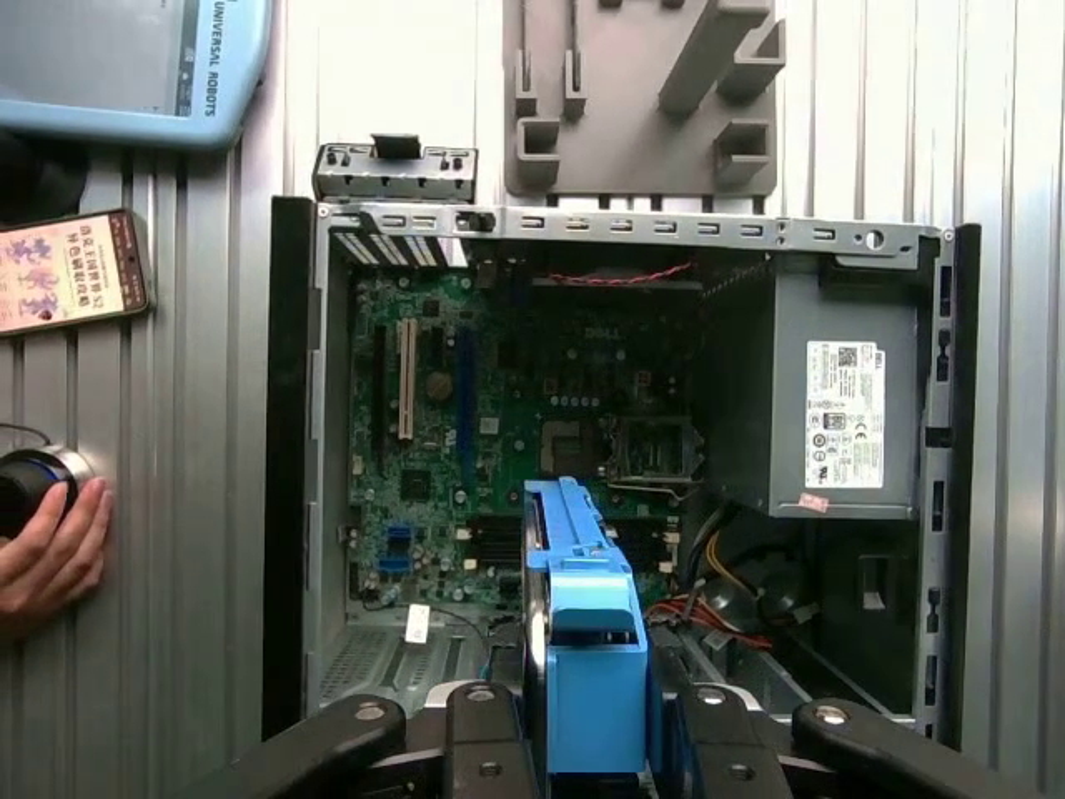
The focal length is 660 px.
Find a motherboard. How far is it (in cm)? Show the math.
Location: (501, 387)
Endpoints: (351, 437), (700, 442)
Size in pixels = √((700 - 351)² + (442 - 437)²) = 349 px
Physical size ≈ 25.0 cm
Distance from the camera = focal length · physical size / size in pixels = 660 · 25.0 / 349 = 47.3 cm
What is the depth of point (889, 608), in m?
0.351
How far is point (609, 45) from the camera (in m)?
0.491
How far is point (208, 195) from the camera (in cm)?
49.0
